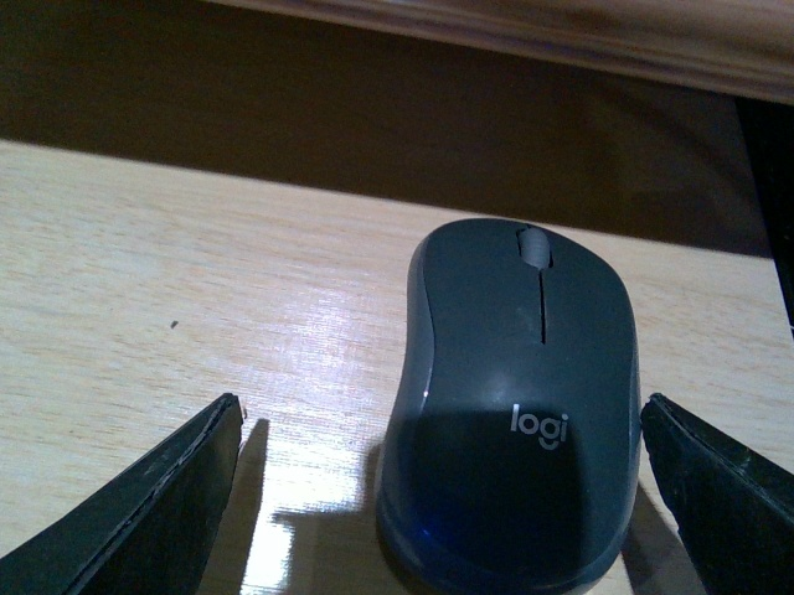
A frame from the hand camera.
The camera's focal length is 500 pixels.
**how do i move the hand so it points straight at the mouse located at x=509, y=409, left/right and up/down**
right: 1.4 cm / up: 0.3 cm

